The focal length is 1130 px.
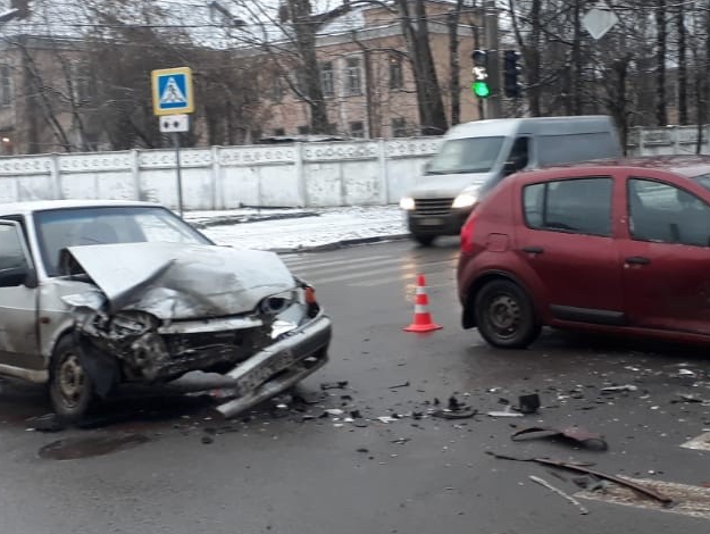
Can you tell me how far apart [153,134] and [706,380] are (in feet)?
156

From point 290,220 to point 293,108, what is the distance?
32847 millimetres

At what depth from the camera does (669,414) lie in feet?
23.9

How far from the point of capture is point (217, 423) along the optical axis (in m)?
7.88

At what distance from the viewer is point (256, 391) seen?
794cm

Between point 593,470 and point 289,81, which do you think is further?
point 289,81

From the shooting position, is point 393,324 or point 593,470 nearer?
point 593,470

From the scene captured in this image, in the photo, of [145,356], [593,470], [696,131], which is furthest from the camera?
[696,131]

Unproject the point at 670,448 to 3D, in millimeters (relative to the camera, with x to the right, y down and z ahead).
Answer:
(1836, 1054, 6500)

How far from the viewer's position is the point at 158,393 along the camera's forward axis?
8.93 meters

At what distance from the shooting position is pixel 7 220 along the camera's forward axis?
9092mm

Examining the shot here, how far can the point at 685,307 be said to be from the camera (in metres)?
8.59

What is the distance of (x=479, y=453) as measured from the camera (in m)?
6.66

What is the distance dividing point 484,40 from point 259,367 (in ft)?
73.8

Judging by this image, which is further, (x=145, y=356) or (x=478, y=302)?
(x=478, y=302)

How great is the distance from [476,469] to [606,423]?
3.98 ft

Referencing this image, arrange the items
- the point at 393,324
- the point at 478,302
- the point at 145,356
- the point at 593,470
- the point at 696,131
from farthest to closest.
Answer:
1. the point at 696,131
2. the point at 393,324
3. the point at 478,302
4. the point at 145,356
5. the point at 593,470

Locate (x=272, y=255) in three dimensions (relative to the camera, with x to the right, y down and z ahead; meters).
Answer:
(-0.64, -0.09, 8.85)

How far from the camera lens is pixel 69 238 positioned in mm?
8908

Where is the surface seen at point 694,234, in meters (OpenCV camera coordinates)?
(2.62, -0.25, 8.57)

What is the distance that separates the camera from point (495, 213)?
1002 centimetres

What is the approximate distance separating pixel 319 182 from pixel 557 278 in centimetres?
2412

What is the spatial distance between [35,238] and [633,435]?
4711 millimetres
